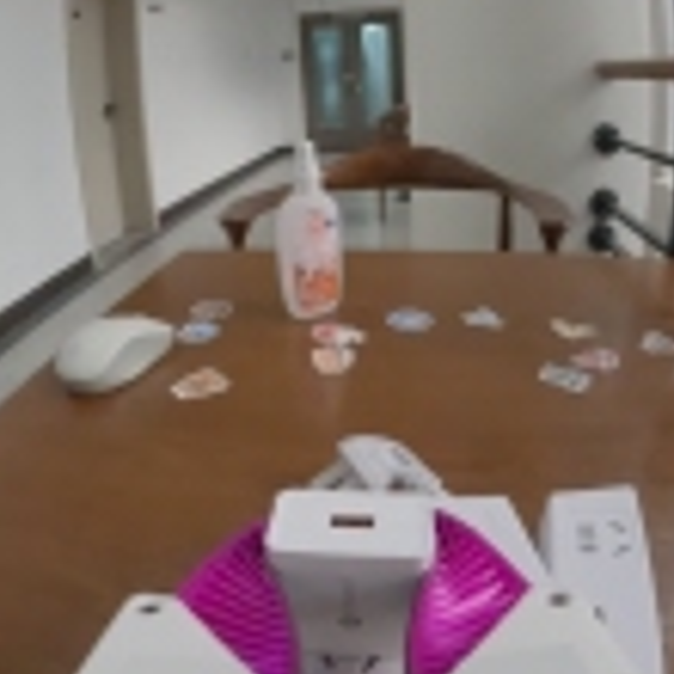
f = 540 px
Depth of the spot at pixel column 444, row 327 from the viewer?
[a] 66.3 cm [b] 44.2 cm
b
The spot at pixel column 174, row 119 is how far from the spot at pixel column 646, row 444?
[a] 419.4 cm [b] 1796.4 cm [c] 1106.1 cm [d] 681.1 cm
a
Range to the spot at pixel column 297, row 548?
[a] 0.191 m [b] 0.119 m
b
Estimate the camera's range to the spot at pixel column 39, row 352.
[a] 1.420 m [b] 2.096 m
b
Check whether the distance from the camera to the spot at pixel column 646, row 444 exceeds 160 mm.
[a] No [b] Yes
b
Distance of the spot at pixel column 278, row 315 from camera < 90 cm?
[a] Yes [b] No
a
